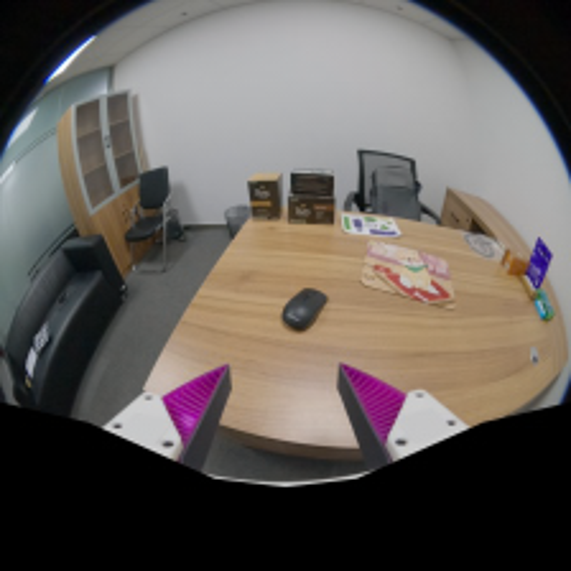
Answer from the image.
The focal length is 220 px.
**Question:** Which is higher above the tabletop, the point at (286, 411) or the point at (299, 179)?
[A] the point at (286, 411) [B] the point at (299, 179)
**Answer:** [B] the point at (299, 179)

